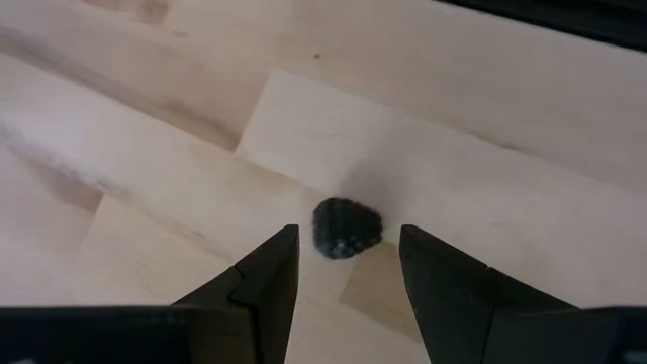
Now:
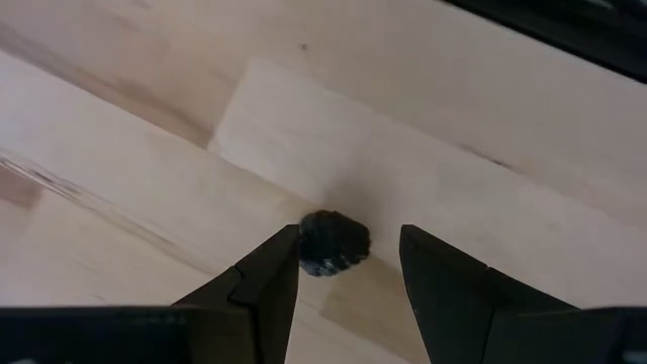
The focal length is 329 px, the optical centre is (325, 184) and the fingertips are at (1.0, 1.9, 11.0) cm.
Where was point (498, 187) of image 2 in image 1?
[514, 171]
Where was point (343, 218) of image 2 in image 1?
[355, 203]
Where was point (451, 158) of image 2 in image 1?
[463, 146]
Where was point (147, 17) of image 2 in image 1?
[184, 43]
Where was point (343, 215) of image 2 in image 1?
[355, 200]
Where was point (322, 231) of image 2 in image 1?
[335, 216]
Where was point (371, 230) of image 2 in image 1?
[383, 216]
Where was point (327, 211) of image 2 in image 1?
[340, 199]
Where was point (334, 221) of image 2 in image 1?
[346, 208]
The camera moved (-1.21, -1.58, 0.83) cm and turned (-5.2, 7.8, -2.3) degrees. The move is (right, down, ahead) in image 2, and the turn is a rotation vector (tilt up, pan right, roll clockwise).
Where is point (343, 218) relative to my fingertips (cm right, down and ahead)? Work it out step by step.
Same point in image 1: (355, 203)
Lens distortion: small
Without the rotation = (355, 203) rotated by (5.2, -7.8, 2.3) degrees = (310, 173)
Parallax in y = 173 - 218 = -45 px
Pixels from centre = 173 - 184 = -11 px
Depth = (focal length × move down - pixels from centre × move ahead) / parallax = (329 × (-1.58) - (-11) × 0.83) / (-45) = (-519.82 - (-9.13)) / (-45) = -510.69 / (-45) = 11.3 cm
Right of the camera = (x - centre x) × depth / focal length = (343 - 325) × 11.3 / 329 = 0.6 cm
Down from the camera = (y - centre y) × depth / focal length = (218 - 184) × 11.3 / 329 = 1.2 cm
From the fingertips = (right, down, depth) - fingertips = (0.6, 1.2, 11.3) - (1.0, 1.9, 11.0) = (-0.4, -0.7, 0.3) cm
If I closed now, would that point be between the fingertips? maybe
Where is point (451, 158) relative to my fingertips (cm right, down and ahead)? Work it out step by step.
Same point in image 1: (463, 146)
Lens distortion: small
Without the rotation = (463, 146) rotated by (5.2, -7.8, 2.3) degrees = (416, 122)
Parallax in y = 122 - 158 = -36 px
Pixels from centre = 122 - 184 = -62 px
Depth = (focal length × move down - pixels from centre × move ahead) / parallax = (329 × (-1.58) - (-62) × 0.83) / (-36) = (-519.82 - (-51.46)) / (-36) = -468.36 / (-36) = 13.0 cm
Right of the camera = (x - centre x) × depth / focal length = (451 - 325) × 13.0 / 329 = 5.0 cm
Down from the camera = (y - centre y) × depth / focal length = (158 - 184) × 13.0 / 329 = -1.0 cm
From the fingertips = (right, down, depth) - fingertips = (5.0, -1.0, 13.0) - (1.0, 1.9, 11.0) = (4.0, -2.9, 2.0) cm
If I closed now, would that point be between the fingertips? no
